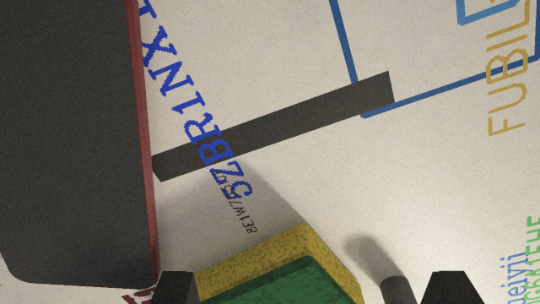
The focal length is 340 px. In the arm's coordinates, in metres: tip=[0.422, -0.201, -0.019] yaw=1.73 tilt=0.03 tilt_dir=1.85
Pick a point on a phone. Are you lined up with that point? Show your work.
Phone: pixel (75, 145)
Spot straight below the gripper: (296, 180)
Offset right in the picture ~ -0.086 m
Offset up in the picture ~ 0.027 m
Picture right, in the arm's axes = (cos(yaw), sin(yaw)) = (cos(1.73), sin(1.73)) = (-0.159, 0.987)
Picture up, in the arm's axes = (-sin(yaw), cos(yaw)) = (-0.987, -0.159)
Move = offset right * picture right + offset up * picture up = -0.086 * (-0.159, 0.987) + 0.027 * (-0.987, -0.159) = (-0.013, -0.089) m
New position = tip + move = (0.422, -0.201) + (-0.013, -0.089) = (0.409, -0.290) m
Length of the move = sqrt((-0.013)**2 + (-0.089)**2) = 0.090 m
Lined up (within 0.02 m)? 0.090 >= 0.02, so no
